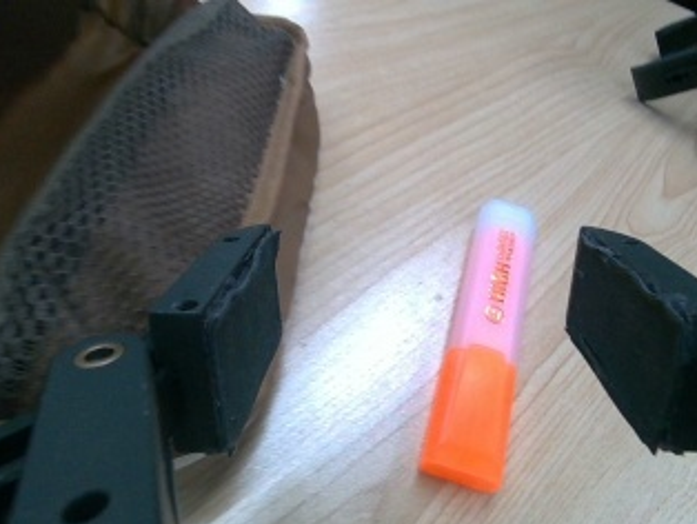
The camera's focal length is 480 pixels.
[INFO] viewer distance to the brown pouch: 14.6cm
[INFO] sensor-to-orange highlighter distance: 14.3cm
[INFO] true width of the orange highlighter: 2.2cm
